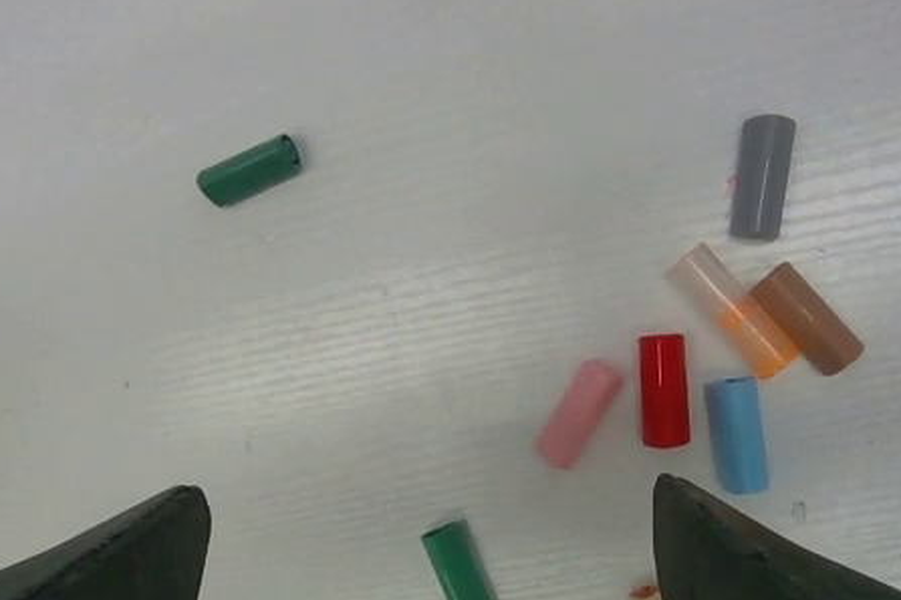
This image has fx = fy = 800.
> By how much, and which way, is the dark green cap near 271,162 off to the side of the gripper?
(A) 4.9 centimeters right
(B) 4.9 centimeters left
(B) 4.9 centimeters left
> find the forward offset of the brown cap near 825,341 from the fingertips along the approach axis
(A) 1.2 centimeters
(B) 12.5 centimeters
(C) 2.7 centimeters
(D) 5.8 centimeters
(D) 5.8 centimeters
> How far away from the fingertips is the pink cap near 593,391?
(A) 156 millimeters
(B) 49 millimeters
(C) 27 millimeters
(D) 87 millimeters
(D) 87 millimeters
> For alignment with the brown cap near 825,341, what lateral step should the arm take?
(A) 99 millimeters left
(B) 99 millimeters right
(B) 99 millimeters right
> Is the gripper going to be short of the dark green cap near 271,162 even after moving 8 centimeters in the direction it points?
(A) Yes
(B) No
(A) Yes
